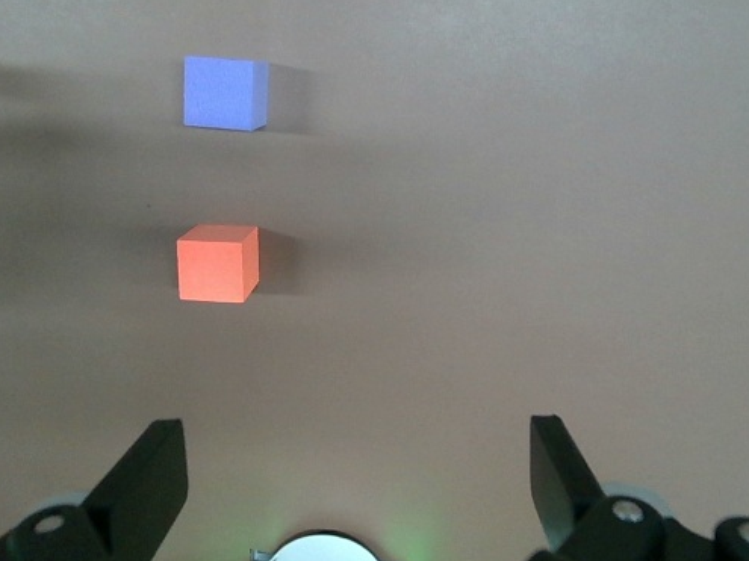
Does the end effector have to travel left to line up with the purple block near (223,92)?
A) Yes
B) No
A
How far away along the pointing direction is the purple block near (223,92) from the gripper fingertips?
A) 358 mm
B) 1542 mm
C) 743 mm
A
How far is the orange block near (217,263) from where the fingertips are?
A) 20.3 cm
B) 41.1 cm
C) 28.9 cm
B
